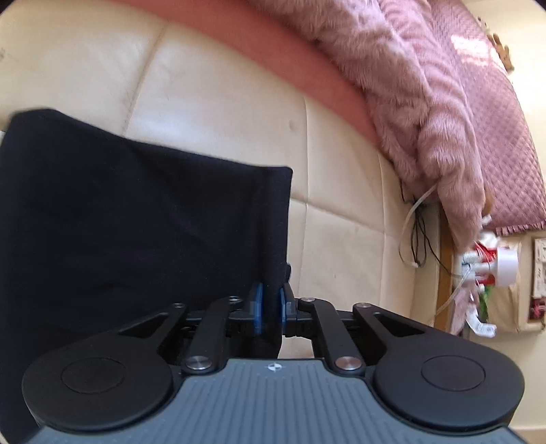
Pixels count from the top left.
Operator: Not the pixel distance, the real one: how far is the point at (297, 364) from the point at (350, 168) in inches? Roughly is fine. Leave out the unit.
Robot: 13
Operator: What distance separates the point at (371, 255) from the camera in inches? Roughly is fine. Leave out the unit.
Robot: 15
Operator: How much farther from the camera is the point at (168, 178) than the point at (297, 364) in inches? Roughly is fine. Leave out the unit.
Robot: 4
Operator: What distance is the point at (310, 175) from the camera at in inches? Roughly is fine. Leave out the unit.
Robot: 11
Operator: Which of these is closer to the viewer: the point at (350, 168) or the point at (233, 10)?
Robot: point at (233, 10)
